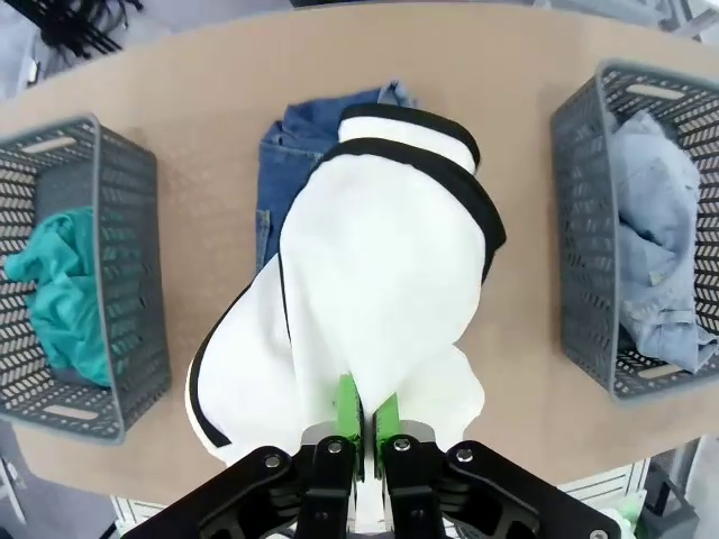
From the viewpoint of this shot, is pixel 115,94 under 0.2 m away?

no

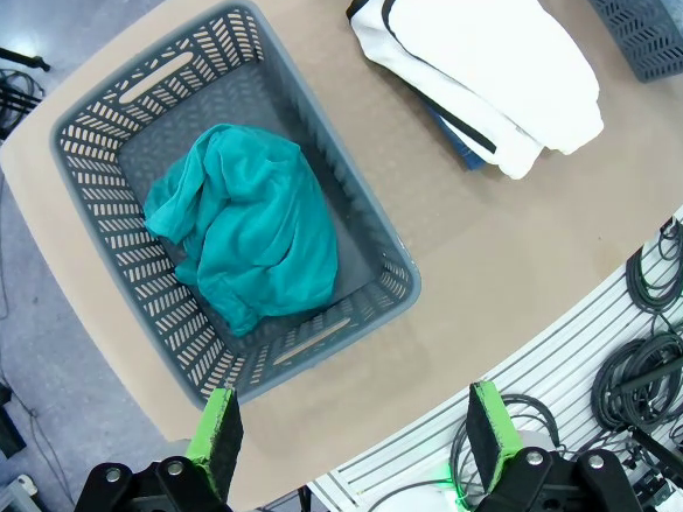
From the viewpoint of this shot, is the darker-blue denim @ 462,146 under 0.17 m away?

no

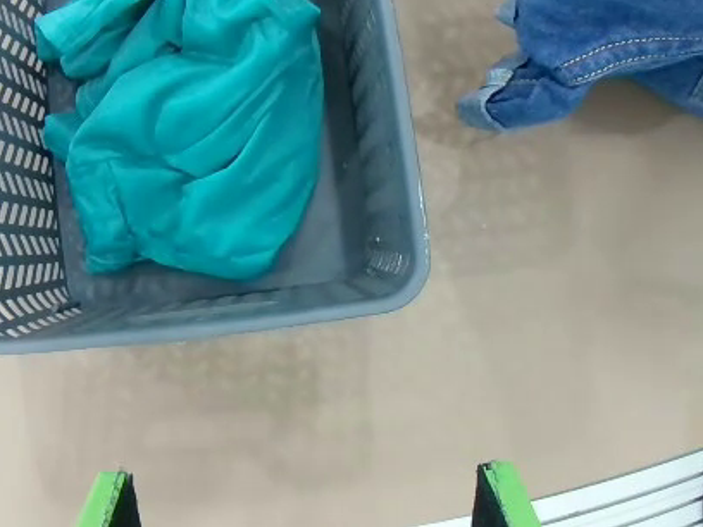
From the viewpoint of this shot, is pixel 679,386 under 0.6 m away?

yes

